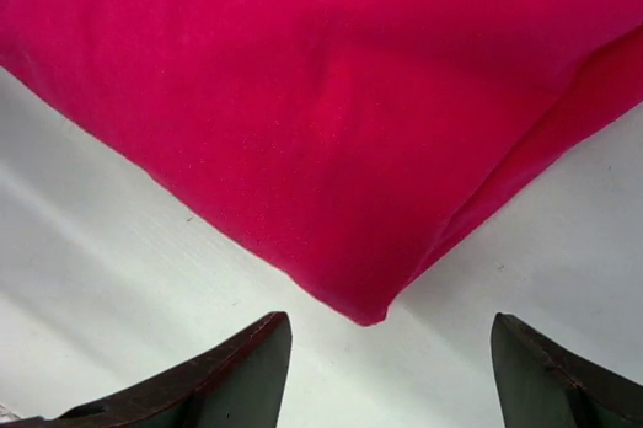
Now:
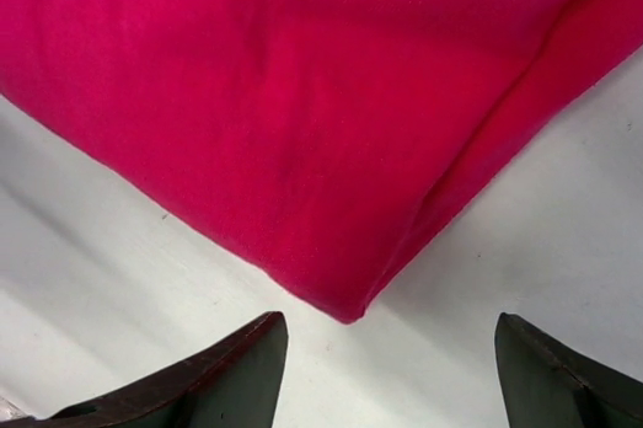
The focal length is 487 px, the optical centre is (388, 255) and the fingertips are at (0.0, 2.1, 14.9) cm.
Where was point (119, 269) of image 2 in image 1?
[133, 268]
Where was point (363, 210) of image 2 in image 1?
[396, 221]
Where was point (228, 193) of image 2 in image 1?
[265, 200]
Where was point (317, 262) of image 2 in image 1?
[344, 269]
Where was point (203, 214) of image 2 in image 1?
[237, 220]
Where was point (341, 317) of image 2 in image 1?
[361, 320]
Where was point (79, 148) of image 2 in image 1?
[115, 150]
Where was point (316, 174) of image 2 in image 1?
[356, 187]
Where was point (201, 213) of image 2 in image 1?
[234, 219]
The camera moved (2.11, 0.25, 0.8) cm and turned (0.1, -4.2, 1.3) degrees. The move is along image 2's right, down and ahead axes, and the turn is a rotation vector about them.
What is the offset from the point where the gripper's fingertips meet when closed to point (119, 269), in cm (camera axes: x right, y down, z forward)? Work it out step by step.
Same point in image 1: (133, 268)
Lens distortion: small
Corrected for the turn = (133, 268) rotated by (-0.1, 4.2, -1.3) degrees = (177, 274)
Disparity in x = 177 - 119 = 58 px
Pixels from centre = 177 - 388 = -211 px
Depth = (focal length * move right - pixels from centre * move ahead) / disparity = (487 * 2.11 - (-211) * 0.8) / 58 = (1027.57 - (-168.8)) / 58 = 1196.37 / 58 = 20.6 cm
Right of the camera: about -11.5 cm
Down from the camera: about 0.6 cm
From the fingertips = (right, down, depth) - fingertips = (-11.5, 0.6, 20.6) - (0.0, 2.1, 14.9) = (-11.5, -1.5, 5.7) cm
Between the fingers? no
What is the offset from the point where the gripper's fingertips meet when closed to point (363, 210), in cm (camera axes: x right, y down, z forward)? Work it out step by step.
Same point in image 1: (396, 221)
Lens distortion: small
Corrected for the turn = (396, 221) rotated by (-0.1, 4.2, -1.3) degrees = (431, 221)
Disparity in x = 431 - 363 = 68 px
Pixels from centre = 431 - 388 = 43 px
Depth = (focal length * move right - pixels from centre * move ahead) / disparity = (487 * 2.11 - 43 * 0.8) / 68 = (1027.57 - 34.4) / 68 = 993.17 / 68 = 14.6 cm
Right of the camera = (x - centre x) * depth / focal length = (363 - 388) * 14.6 / 487 = -0.7 cm
Down from the camera = (y - centre y) * depth / focal length = (210 - 255) * 14.6 / 487 = -1.3 cm
From the fingertips = (right, down, depth) - fingertips = (-0.7, -1.3, 14.6) - (0.0, 2.1, 14.9) = (-0.7, -3.4, -0.3) cm
Between the fingers? no
